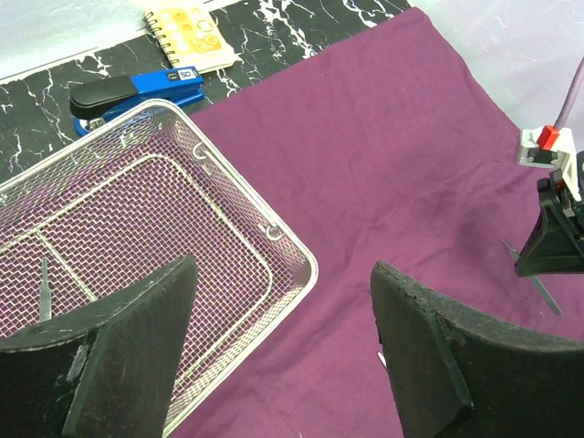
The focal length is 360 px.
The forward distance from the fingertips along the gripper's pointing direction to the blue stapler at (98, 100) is 237 mm.
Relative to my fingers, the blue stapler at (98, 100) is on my left.
